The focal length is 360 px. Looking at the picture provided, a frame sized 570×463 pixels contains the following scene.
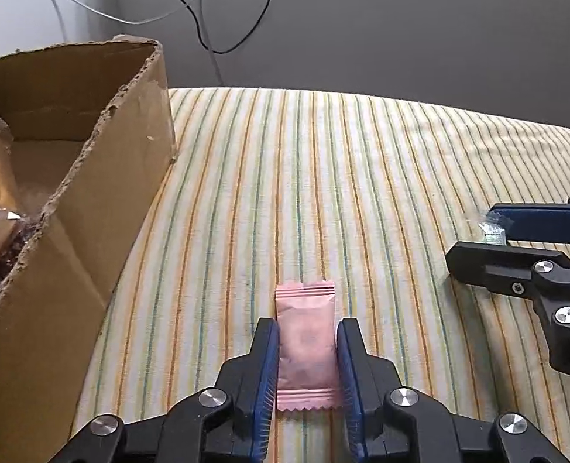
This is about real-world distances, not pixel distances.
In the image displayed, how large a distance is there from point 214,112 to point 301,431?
6.97 inches

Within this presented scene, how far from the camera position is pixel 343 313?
132 millimetres

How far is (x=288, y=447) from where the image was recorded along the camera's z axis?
10.0cm

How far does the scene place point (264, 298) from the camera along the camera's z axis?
0.442ft

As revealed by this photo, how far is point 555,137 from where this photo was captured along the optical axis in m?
0.221

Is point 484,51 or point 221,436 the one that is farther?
point 484,51

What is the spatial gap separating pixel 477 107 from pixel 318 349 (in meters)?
0.605

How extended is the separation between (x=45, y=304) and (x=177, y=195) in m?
0.093

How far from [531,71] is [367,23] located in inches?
12.16

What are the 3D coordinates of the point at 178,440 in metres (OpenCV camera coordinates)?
(-0.022, 0.042, 0.063)

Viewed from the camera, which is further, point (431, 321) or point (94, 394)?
point (431, 321)

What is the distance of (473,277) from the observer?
0.132 meters

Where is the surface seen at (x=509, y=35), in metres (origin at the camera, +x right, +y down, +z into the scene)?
(0.356, -0.322, 0.438)

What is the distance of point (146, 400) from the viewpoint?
108 millimetres

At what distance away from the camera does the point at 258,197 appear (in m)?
0.166

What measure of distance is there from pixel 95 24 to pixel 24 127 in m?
0.338

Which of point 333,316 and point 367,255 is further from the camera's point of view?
point 367,255

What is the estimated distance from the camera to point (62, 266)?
0.089 meters

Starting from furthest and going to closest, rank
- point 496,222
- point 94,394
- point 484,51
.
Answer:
1. point 484,51
2. point 496,222
3. point 94,394

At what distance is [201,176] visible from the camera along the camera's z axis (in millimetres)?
173

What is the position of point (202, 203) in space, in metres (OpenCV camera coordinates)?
(-0.038, -0.013, 0.162)

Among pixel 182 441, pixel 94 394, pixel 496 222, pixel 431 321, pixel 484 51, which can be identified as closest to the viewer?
pixel 182 441

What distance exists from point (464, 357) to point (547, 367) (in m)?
0.044
